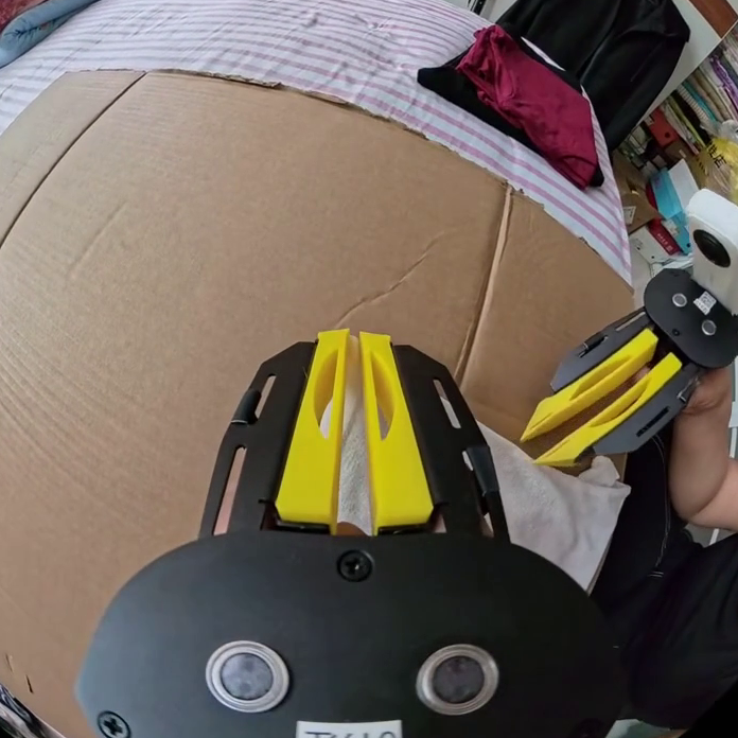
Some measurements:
How far does the spot at (218, 122) lie from the point of view of this shot in cm? A rough figure will do. 30
closer to camera: the spot at (169, 345) or the spot at (433, 306)? spot at (169, 345)
depth from camera for the spot at (573, 477)
(in cm) A rough figure will do. 34
Can you tell if the spot at (555, 364) is more than 60 cm away from the camera? No.
In this picture, how far from the camera is the spot at (255, 231) in cm? A rough figure will do. 30
Compute the depth of the spot at (176, 174) in camera coordinates. (in cm) A rough figure will do. 29
